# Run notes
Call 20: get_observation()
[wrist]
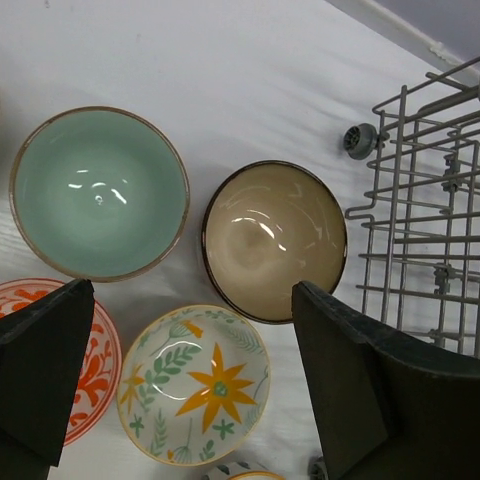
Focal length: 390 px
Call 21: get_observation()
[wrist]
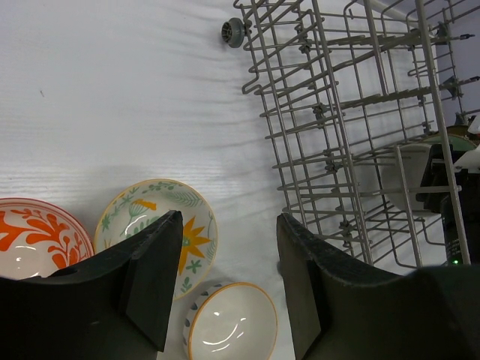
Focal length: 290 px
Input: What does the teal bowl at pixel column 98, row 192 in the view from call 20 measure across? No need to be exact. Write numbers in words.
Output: Twelve centimetres.
